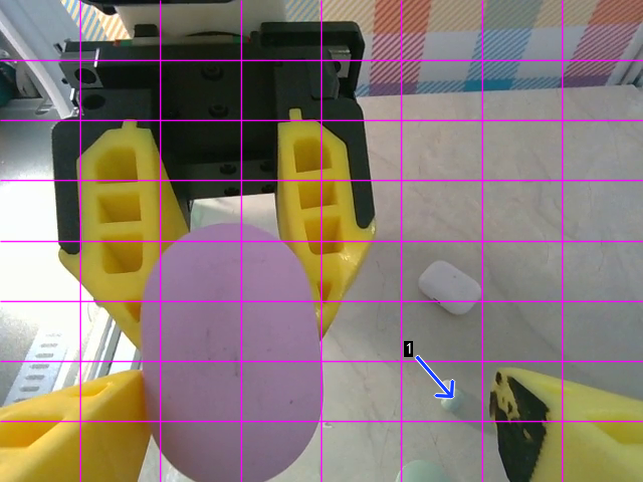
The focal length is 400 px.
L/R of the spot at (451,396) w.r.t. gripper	Right.
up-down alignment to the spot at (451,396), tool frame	Down: 8 inches.
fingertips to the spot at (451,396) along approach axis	7 inches.
